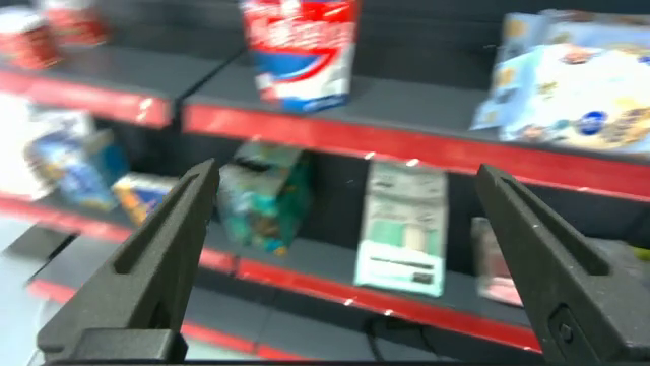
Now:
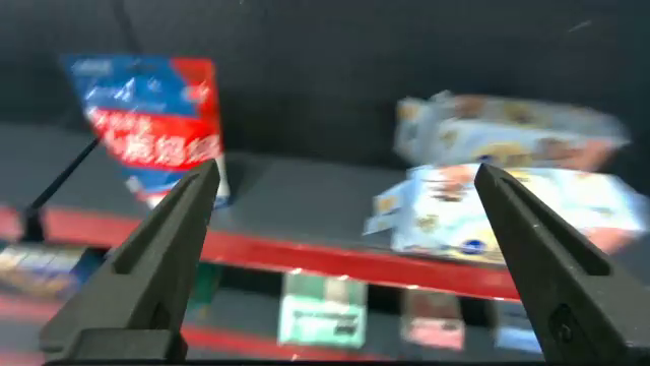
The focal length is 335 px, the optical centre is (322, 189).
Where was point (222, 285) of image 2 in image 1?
[300, 233]
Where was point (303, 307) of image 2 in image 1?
[380, 253]
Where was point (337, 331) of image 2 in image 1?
[414, 280]
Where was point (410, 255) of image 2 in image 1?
[517, 144]
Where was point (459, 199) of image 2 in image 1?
[584, 62]
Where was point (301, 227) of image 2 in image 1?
[411, 120]
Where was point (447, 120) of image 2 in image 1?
[556, 26]
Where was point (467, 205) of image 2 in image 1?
[592, 67]
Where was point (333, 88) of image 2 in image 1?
[426, 36]
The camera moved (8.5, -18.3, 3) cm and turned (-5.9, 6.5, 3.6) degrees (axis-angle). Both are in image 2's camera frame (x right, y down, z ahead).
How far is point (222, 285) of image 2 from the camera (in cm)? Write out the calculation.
In image 1: (300, 233)
Lens distortion: small
With the camera's turn undone = (300, 233) rotated by (5.9, -6.5, -3.6) degrees = (263, 201)
Disparity in y = 201 - 285 = -84 px
Pixels from centre = 201 - 189 = 12 px
Depth = (focal length * move down - pixels from centre * move ahead) / disparity = (335 * (-18.3) - 12 * 3) / (-84) = (-6130.5 - 36) / (-84) = -6166.5 / (-84) = 73.4 cm
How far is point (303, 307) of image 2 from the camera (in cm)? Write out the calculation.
In image 1: (380, 253)
Lens distortion: small
With the camera's turn undone = (380, 253) rotated by (5.9, -6.5, -3.6) degrees = (344, 215)
Disparity in y = 215 - 307 = -92 px
Pixels from centre = 215 - 189 = 26 px
Depth = (focal length * move down - pixels from centre * move ahead) / disparity = (335 * (-18.3) - 26 * 3) / (-92) = (-6130.5 - 78) / (-92) = -6208.5 / (-92) = 67.5 cm
